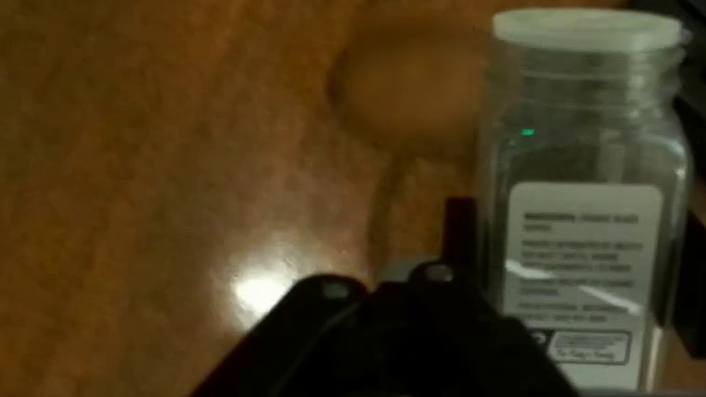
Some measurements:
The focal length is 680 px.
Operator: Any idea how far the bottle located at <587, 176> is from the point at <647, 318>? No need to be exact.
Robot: About 0.03 meters, straight-line.
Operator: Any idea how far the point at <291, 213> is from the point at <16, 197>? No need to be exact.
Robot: About 0.09 meters, straight-line.
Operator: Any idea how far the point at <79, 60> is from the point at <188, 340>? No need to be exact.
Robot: About 0.10 meters, straight-line.
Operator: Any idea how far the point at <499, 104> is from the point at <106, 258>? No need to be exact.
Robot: About 0.16 meters, straight-line.
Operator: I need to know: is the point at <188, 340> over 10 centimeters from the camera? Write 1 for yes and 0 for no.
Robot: 1
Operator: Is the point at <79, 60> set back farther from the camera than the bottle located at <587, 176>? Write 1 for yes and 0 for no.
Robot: 1
